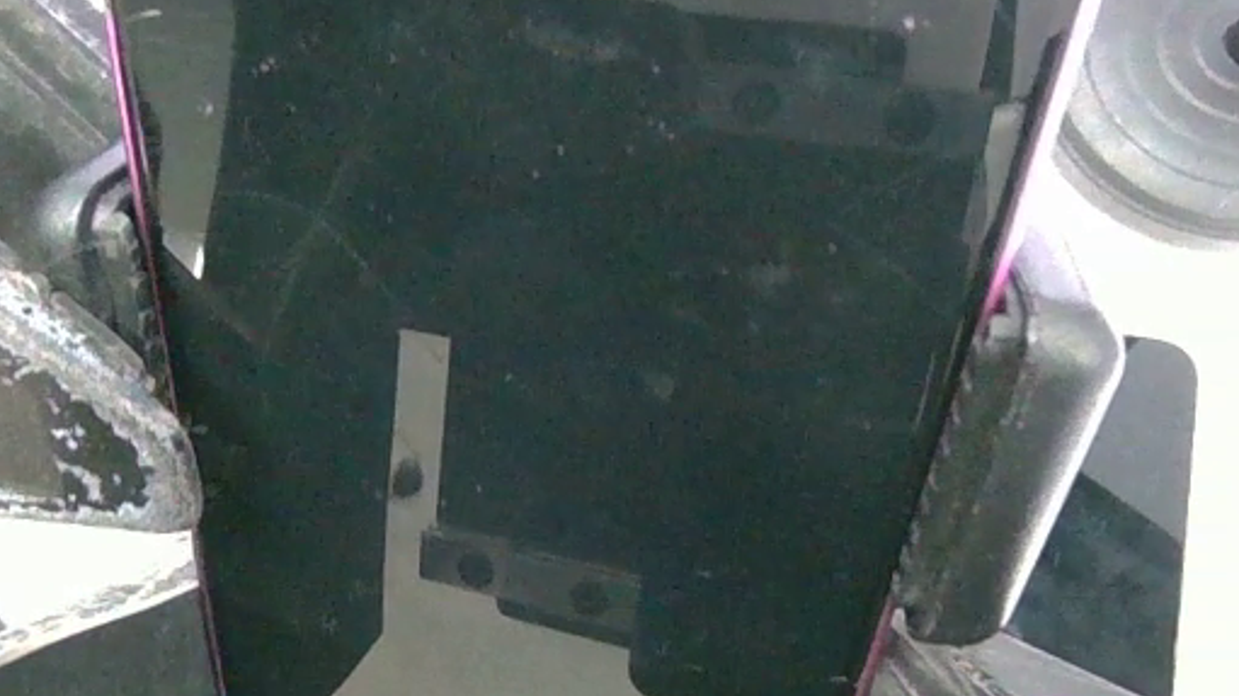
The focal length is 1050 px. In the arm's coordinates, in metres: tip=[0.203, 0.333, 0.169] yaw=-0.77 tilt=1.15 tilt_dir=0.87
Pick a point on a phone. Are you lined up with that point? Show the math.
Phone: at (587, 117)
Going straight down, the gripper lands at: (522, 550)
Error right in the picture ≈ 0.017 m
Error up in the picture ≈ 0.021 m
Picture right, in the arm's axes = (cos(yaw), sin(yaw)) = (cos(-0.77), sin(-0.77)) = (0.718, -0.696)
Picture up, in the arm's axes = (-sin(yaw), cos(yaw)) = (0.696, 0.718)
Move = error right × picture right + error up × picture up = 0.017 × (0.718, -0.696) + 0.021 × (0.696, 0.718) = (0.027, 0.003) m
Goal = tip + move = (0.203, 0.333) + (0.027, 0.003) = (0.230, 0.336) m
Distance to move = √(0.027² + 0.003²) = 0.027 m
Lined up (within 0.02 m)? 0.027 ≥ 0.02, so no
